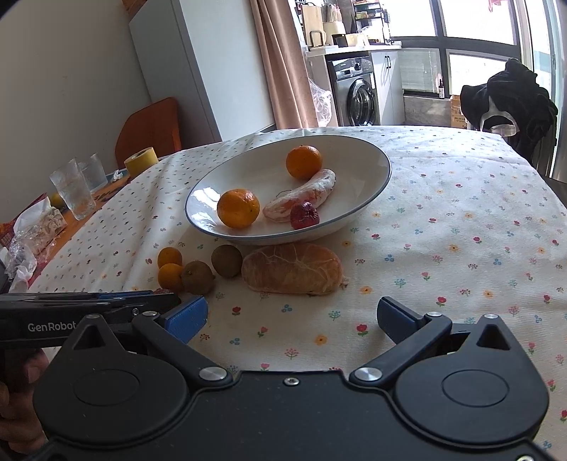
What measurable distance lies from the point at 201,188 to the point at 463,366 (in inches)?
11.35

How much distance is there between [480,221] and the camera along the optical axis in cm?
19.4

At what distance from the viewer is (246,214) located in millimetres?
236

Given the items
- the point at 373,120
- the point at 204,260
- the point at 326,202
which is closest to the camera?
the point at 204,260

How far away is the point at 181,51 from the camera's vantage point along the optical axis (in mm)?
822

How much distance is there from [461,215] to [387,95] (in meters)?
2.284

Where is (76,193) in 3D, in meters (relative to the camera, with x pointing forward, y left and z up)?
(0.420, 0.459, 0.088)

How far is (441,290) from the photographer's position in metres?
0.156

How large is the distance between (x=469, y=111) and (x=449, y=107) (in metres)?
1.649

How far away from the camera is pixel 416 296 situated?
159mm

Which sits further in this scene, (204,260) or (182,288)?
(204,260)

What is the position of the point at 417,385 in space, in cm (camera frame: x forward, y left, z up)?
(4.8, -2.9, -3.5)

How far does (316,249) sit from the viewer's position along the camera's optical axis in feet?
0.619

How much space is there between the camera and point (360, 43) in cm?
157.8

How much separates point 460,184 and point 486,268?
124mm

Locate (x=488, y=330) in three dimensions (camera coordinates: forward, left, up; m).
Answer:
(0.068, -0.069, -0.033)

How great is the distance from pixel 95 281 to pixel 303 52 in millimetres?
1343

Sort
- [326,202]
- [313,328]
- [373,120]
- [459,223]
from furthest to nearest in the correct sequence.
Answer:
[373,120] → [326,202] → [459,223] → [313,328]

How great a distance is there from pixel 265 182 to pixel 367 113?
71.76 inches

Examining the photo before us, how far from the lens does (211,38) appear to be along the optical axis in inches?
32.35

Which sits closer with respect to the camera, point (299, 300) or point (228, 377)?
point (228, 377)

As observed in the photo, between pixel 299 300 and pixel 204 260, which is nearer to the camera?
pixel 299 300

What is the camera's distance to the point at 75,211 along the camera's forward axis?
1.424 ft
